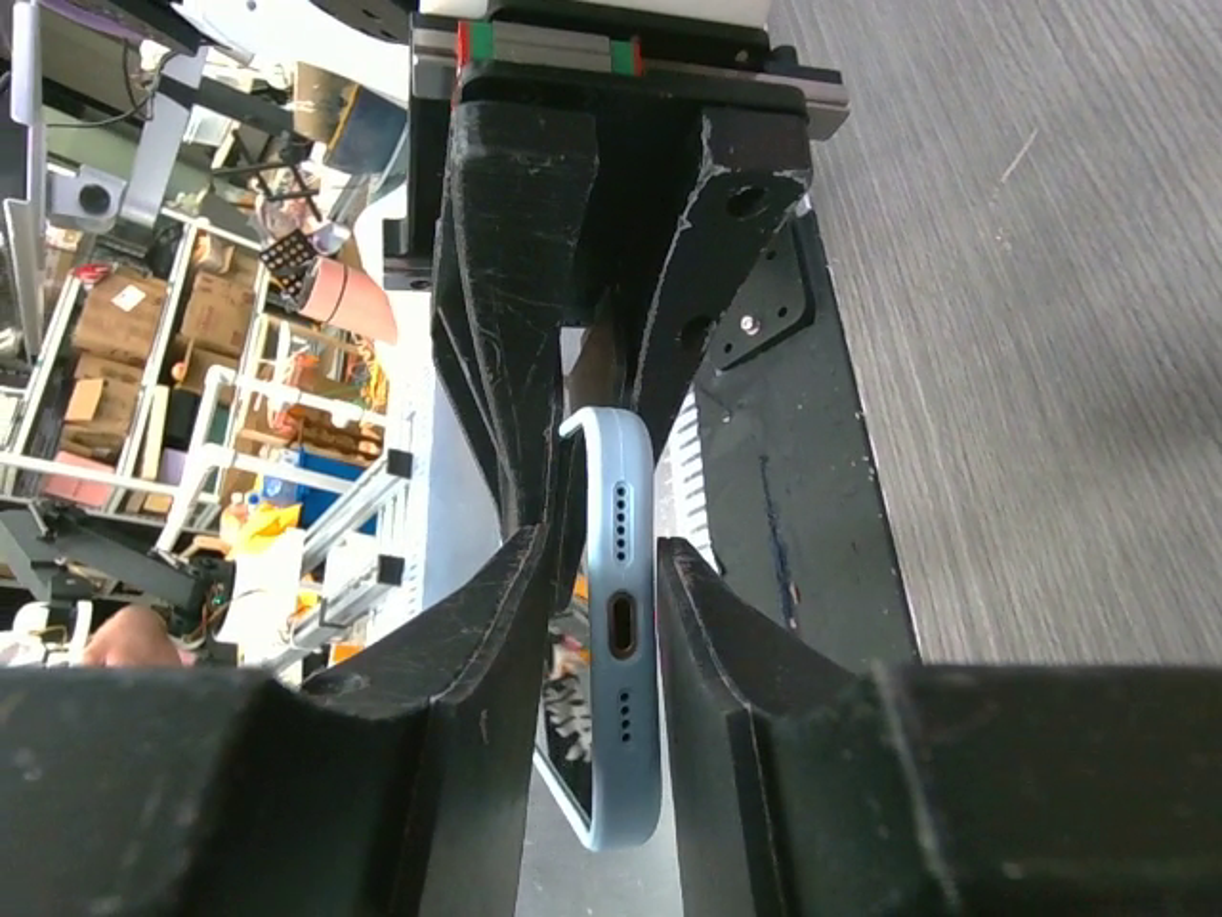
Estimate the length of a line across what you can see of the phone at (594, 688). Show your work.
Actual size ≈ 7.6 cm
Edge pixels: (587, 407), (599, 848)
Size in the image = √((599 - 587)² + (848 - 407)²) = 441 px
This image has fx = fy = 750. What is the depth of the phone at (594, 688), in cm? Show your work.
Distance = focal length × actual size / size in the image = 750 × 7.6 / 441 = 12.9 cm
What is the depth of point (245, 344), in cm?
328.0
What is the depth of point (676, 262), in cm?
13.9
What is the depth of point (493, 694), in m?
0.08
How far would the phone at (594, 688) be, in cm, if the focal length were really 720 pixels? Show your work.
Distance = focal length × actual size / size in the image = 720 × 7.6 / 441 = 12.4 cm
